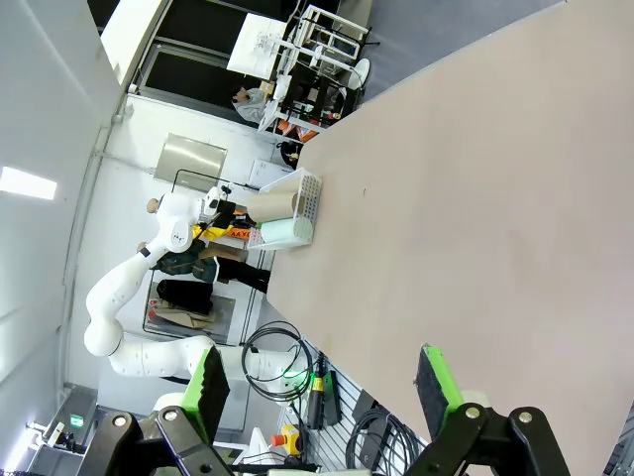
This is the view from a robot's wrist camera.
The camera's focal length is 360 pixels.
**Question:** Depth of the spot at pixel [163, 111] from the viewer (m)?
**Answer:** ~3.99 m

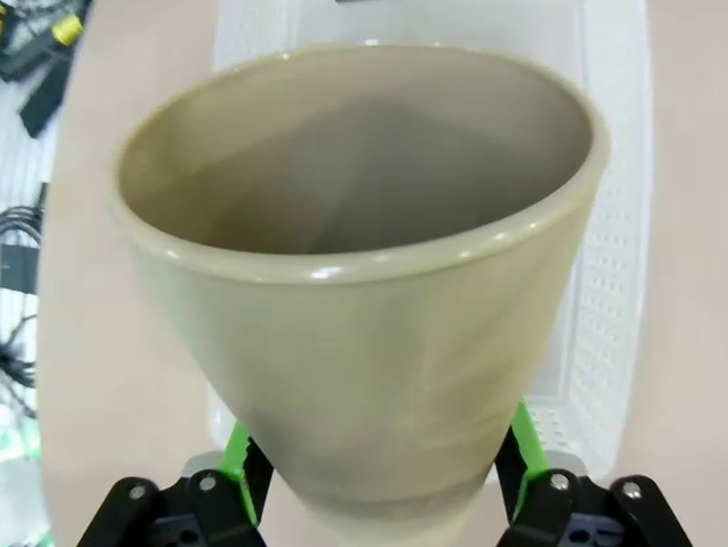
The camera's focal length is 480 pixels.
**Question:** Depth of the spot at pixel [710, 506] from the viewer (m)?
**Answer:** ~0.25 m

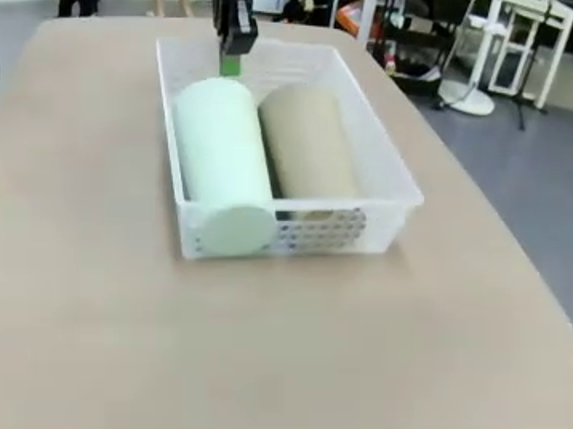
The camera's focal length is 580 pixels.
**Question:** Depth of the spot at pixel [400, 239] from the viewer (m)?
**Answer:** ~0.57 m

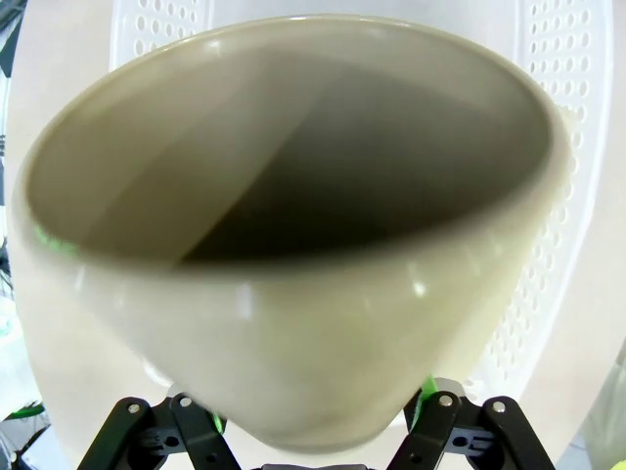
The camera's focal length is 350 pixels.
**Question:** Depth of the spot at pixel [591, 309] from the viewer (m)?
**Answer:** ~0.21 m

